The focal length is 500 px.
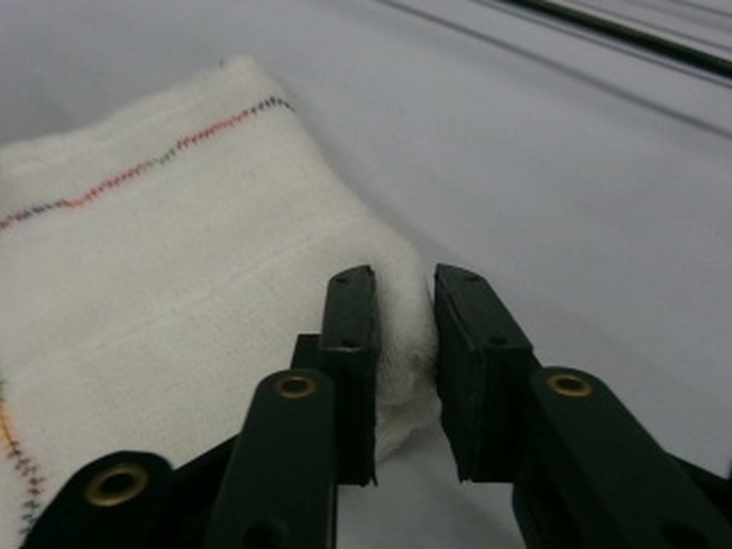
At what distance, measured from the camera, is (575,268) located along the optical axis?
135 mm

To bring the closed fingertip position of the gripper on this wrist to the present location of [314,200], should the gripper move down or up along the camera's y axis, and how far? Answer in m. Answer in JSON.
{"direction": "up", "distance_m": 0.026}

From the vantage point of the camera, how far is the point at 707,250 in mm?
134

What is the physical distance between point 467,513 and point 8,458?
0.095 m

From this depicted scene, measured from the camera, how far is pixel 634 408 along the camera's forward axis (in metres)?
0.115

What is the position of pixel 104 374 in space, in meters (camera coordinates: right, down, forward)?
(-0.057, 0.022, 0.107)

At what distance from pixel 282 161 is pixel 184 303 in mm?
51

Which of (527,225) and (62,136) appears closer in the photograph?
(527,225)

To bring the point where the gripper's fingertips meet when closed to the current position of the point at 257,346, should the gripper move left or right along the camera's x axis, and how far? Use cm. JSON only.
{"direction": "left", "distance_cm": 3.0}

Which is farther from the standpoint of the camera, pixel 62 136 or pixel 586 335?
pixel 62 136

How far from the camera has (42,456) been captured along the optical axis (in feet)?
0.321

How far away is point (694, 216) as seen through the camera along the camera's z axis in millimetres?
140

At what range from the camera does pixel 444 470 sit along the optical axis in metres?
0.113

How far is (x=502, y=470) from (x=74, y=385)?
0.294 feet

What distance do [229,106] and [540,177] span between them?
104mm

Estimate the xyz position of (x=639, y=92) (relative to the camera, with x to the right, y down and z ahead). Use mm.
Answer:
(92, -61, 167)

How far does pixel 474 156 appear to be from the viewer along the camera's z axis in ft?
0.526

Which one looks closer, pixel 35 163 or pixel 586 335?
pixel 586 335

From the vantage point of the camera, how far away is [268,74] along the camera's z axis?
0.581 feet

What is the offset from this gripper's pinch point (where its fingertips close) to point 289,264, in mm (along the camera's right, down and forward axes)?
(-25, -9, 3)

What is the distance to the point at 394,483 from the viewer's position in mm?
112

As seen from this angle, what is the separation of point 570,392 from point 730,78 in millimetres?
159

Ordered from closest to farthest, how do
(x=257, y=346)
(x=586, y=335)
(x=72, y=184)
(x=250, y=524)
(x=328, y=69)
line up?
(x=250, y=524) → (x=257, y=346) → (x=586, y=335) → (x=72, y=184) → (x=328, y=69)

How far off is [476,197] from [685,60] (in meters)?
0.094

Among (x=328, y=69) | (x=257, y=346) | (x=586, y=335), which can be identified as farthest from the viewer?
(x=328, y=69)

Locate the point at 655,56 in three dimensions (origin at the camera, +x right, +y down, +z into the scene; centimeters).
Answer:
(10.2, -7.7, 17.5)

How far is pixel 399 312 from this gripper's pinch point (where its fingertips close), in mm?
21
